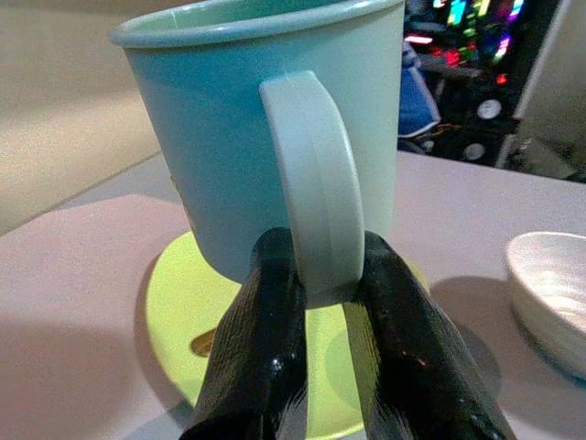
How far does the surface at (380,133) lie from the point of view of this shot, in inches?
4.2 inches.
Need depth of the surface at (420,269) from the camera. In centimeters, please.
35.7 centimeters.
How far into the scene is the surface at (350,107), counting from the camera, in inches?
3.6 inches.
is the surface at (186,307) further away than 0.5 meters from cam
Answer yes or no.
No.
